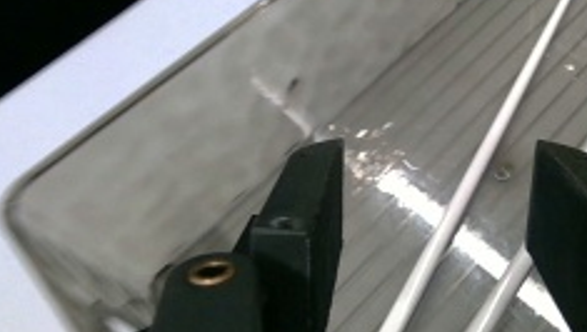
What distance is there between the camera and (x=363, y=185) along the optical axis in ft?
0.72

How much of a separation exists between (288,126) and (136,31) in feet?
0.42

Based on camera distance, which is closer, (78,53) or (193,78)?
(193,78)

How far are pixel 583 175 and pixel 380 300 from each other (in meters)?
0.12

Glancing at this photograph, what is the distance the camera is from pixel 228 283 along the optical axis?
69mm

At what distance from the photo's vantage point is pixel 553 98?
214 millimetres

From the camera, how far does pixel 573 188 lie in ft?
0.26

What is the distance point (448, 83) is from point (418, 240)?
75 millimetres

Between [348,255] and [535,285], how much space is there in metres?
0.07

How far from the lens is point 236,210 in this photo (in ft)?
0.76

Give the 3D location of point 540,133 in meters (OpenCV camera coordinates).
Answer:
(0.100, -0.013, 0.207)

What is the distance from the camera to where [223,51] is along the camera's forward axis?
0.18 meters

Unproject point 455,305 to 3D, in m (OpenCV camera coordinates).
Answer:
(0.057, 0.049, 0.184)

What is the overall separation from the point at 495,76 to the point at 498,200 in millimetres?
61

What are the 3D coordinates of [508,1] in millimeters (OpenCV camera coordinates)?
(103, -80, 247)

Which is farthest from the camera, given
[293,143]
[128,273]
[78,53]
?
[78,53]

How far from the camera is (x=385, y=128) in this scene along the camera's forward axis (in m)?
0.23

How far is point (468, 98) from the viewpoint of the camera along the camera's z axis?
22.5 centimetres

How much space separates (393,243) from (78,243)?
10.6 centimetres

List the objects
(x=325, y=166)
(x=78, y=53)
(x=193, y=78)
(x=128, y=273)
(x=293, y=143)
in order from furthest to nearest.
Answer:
1. (x=78, y=53)
2. (x=293, y=143)
3. (x=128, y=273)
4. (x=193, y=78)
5. (x=325, y=166)

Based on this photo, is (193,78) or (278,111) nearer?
(193,78)

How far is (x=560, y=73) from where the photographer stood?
0.717 ft

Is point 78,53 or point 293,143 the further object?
point 78,53
